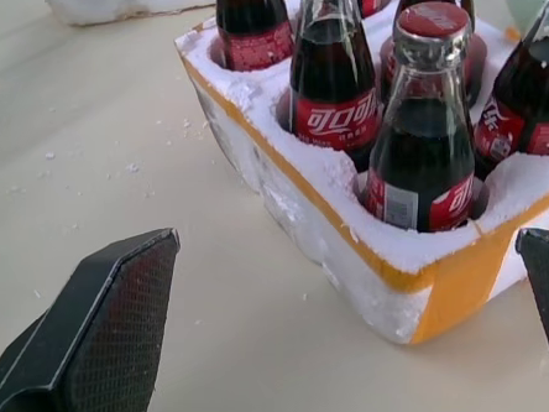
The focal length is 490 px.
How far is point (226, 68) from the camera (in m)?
0.332
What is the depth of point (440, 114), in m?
0.197
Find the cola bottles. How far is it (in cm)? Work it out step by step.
Pixel: (421, 128)
Edges: (412, 227), (452, 3)
Span in the image = sqrt((452 - 412)^2 + (227 - 3)^2) = 228 px
Real span ≈ 9.7 cm
Distance from the camera = focal length * real span / span in the image = 490 * 9.7 / 228 = 20.8 cm
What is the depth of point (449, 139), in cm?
20.3
